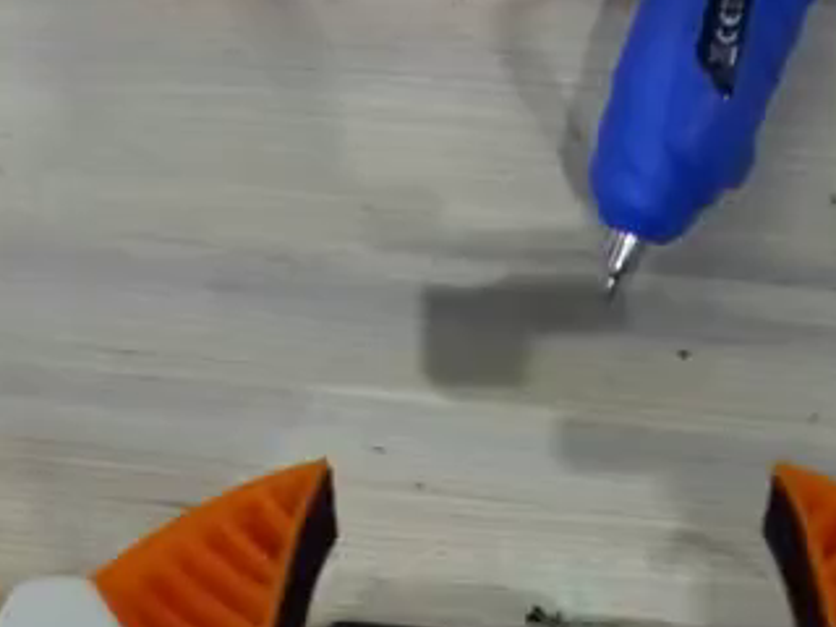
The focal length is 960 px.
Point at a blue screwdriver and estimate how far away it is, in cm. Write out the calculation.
Position in the image: (714, 27)
Edge pixels: (611, 90), (753, 150)
Apparent size = sqrt((753 - 611)**2 + (150 - 90)**2) = 154 px
Physical size ~ 4.5 cm
Depth = focal length * physical size / apparent size = 960 * 4.5 / 154 = 28.1 cm
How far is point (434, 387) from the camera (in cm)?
35.6
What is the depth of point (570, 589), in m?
0.386
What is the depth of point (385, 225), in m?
0.333
